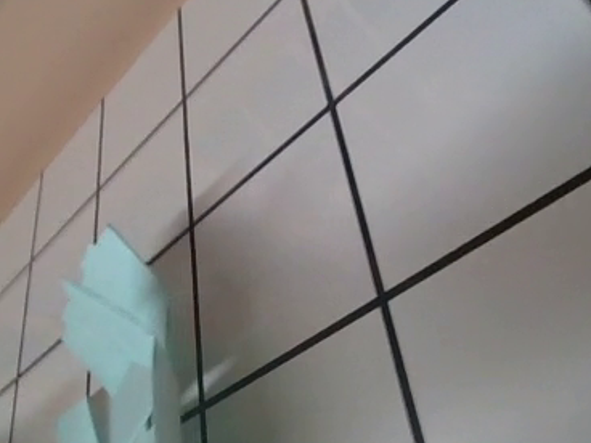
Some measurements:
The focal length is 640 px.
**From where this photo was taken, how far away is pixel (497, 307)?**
184 mm.

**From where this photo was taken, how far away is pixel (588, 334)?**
162 mm.

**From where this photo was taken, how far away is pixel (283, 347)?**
243 mm.

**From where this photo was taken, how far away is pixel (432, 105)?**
235 mm.

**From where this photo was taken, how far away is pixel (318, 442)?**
212 mm.

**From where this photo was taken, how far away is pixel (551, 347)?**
168 mm.

